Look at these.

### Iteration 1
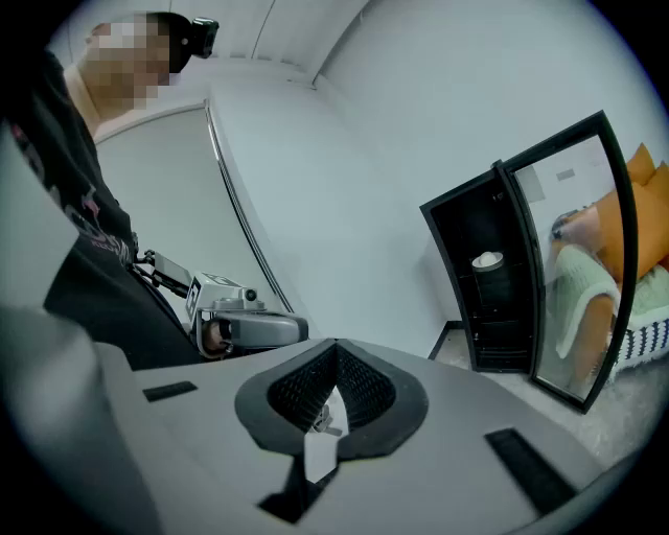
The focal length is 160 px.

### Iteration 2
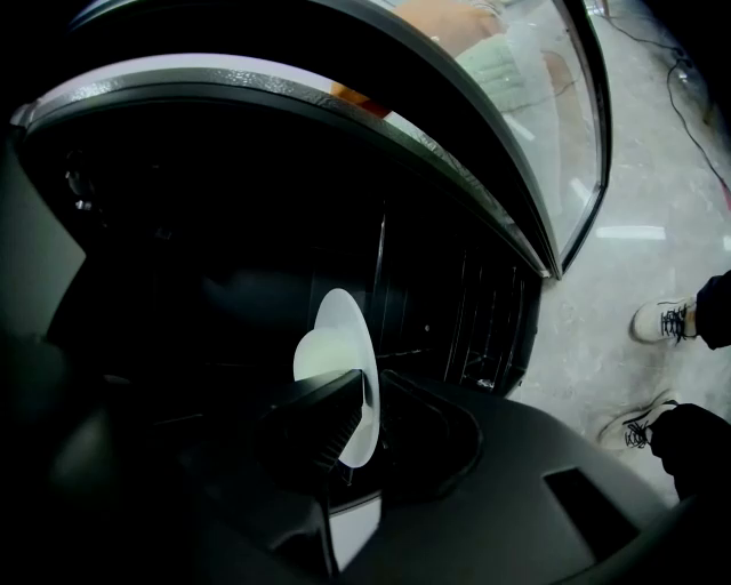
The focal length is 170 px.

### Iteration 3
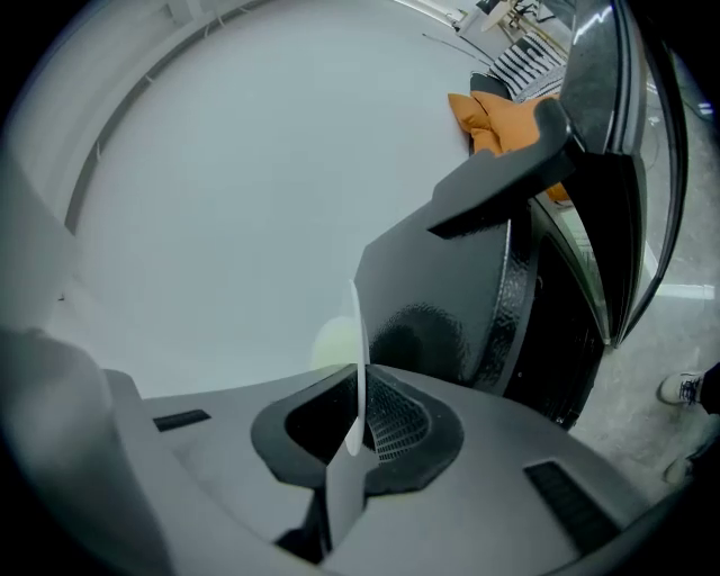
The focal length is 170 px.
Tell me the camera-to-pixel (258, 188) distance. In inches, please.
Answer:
The range from the camera to pixel (258, 188) is 17.8 inches.
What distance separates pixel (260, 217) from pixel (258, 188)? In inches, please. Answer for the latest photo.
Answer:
The segment joining pixel (260, 217) and pixel (258, 188) has a length of 4.0 inches.
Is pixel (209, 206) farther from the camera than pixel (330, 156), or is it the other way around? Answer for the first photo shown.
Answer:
Ranking pixel (209, 206) and pixel (330, 156) by depth, the farther comes out as pixel (330, 156).
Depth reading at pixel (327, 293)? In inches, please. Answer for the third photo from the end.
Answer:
In camera coordinates, pixel (327, 293) has a depth of 25.9 inches.
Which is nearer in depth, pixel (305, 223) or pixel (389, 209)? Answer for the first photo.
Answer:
Between pixel (389, 209) and pixel (305, 223), the nearer to the camera turns out to be pixel (305, 223).
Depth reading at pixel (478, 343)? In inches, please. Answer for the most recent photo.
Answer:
Pixel (478, 343) sits 2.8 inches from the camera.
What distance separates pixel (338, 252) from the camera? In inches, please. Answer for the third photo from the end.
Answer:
Seen from the camera, pixel (338, 252) lies at a depth of 29.0 inches.
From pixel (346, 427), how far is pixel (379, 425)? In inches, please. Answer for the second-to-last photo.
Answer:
As the crow flies, pixel (346, 427) to pixel (379, 425) is 0.9 inches.
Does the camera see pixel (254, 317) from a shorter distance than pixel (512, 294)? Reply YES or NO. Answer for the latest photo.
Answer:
NO.
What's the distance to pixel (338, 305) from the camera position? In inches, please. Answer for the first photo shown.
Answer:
The z-distance from the camera to pixel (338, 305) is 26.4 inches.
